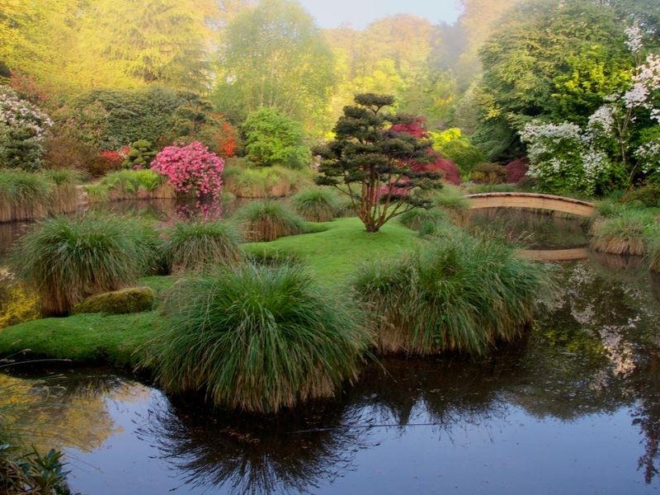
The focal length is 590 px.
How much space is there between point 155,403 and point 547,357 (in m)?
3.95

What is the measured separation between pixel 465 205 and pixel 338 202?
328cm

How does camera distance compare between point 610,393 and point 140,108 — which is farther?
point 140,108

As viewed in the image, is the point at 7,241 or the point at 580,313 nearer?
the point at 580,313

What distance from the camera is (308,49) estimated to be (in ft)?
102

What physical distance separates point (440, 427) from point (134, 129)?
2377 cm

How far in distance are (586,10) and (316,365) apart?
65.2 feet

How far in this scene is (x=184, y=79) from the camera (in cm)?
3337

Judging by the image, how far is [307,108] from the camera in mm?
33028

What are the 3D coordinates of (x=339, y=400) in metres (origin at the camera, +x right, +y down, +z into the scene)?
(0.08, 1.32, 5.06)

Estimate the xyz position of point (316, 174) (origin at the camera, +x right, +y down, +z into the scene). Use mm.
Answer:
(-573, -3091, 24921)

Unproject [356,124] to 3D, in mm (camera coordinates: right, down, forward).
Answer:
(413, -1896, 9041)

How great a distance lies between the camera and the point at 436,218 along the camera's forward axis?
501 inches

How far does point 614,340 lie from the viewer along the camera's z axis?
6800 mm

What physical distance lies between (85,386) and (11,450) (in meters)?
2.26

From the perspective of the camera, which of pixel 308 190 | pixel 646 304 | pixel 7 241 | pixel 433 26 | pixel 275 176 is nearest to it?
pixel 646 304

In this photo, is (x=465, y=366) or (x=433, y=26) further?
(x=433, y=26)

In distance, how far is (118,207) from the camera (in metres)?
17.3

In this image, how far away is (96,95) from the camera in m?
25.2

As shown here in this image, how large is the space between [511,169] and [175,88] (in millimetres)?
16452

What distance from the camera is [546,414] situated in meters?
4.93

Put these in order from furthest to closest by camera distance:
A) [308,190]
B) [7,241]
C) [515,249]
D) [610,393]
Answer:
[308,190] → [7,241] → [515,249] → [610,393]

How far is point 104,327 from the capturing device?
6134mm
